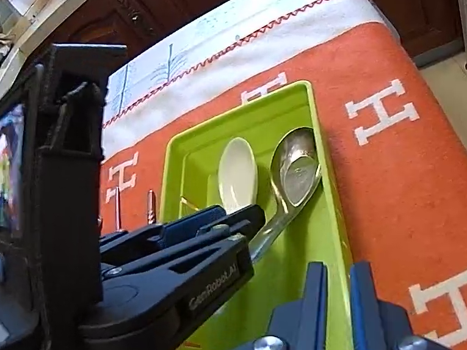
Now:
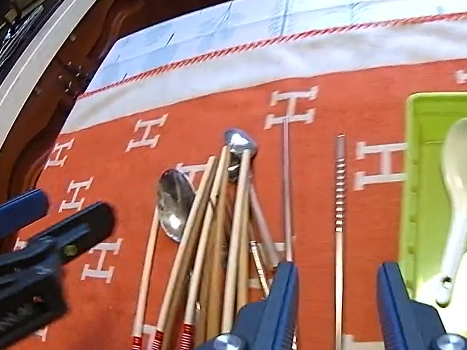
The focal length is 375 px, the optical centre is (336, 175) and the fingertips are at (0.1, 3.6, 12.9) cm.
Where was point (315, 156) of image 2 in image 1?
[136, 215]
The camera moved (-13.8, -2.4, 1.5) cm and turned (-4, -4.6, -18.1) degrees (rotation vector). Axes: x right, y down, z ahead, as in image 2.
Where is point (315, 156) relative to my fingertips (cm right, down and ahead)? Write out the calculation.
In image 1: (136, 215)
Lens distortion: too large to triangulate
Depth ≈ 30.2 cm
Right of the camera = (x - centre x) · depth / focal length = (315 - 336) · 30.2 / 375 = -1.7 cm
Down from the camera = (y - centre y) · depth / focal length = (156 - 175) · 30.2 / 375 = -1.5 cm
Offset = (right, down, depth) - fingertips = (-1.7, -1.5, 30.2) - (0.1, 3.6, 12.9) = (-1.8, -5.1, 17.3) cm
Between the fingers? no
